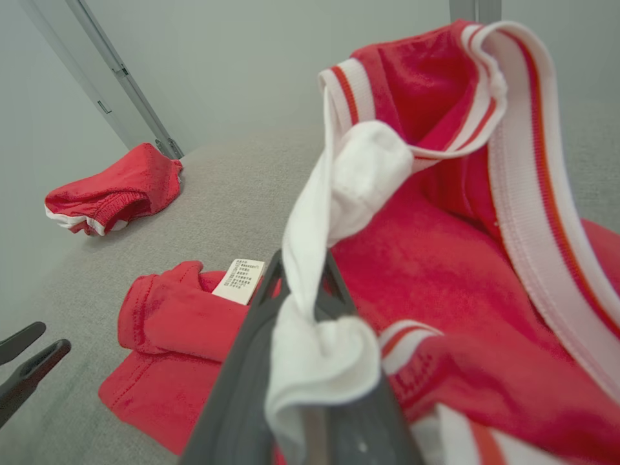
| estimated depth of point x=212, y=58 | 80.4 cm |
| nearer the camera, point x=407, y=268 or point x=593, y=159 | Point x=407, y=268 |
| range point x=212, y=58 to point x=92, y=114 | 34.2 cm |
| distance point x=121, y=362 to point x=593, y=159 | 36.0 cm |
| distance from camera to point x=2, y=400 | 16.2 cm |
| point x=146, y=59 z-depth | 91.5 cm |
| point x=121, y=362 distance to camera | 21.4 cm |
